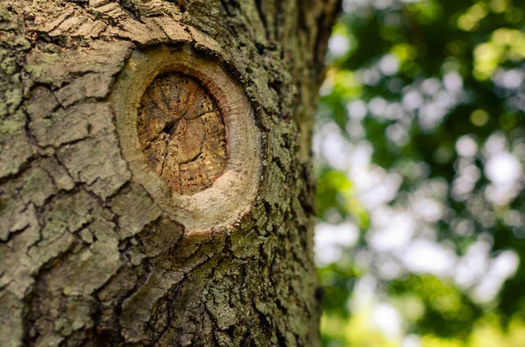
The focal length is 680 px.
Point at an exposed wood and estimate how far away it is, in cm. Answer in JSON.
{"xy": [182, 133], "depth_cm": 56.7}
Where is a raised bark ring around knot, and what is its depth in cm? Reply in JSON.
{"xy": [188, 136], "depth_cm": 56.9}
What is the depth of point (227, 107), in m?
0.578
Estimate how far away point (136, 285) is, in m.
0.508
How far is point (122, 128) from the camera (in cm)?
51.7
